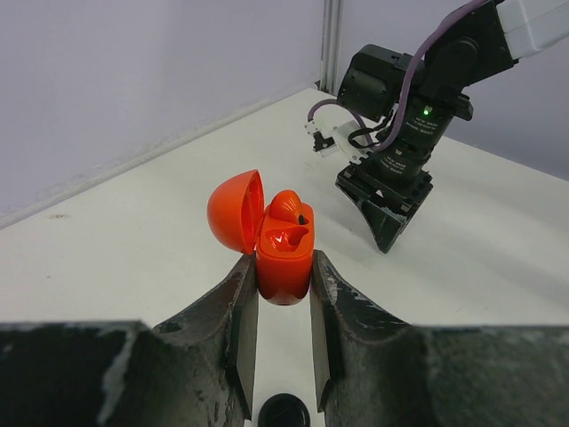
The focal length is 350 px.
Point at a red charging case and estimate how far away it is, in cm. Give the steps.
Pixel: (279, 230)
Endpoints: (229, 179), (309, 280)
Size in the image = sqrt((309 - 229)^2 + (280 - 179)^2) = 129 px
Real size: about 4.7 cm
Depth = focal length * real size / size in the image = 350 * 4.7 / 129 = 12.8 cm
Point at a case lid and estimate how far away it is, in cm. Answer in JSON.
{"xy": [236, 205], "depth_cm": 11.8}
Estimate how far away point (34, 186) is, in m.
0.533
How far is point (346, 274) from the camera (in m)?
0.458
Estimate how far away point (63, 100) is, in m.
0.511
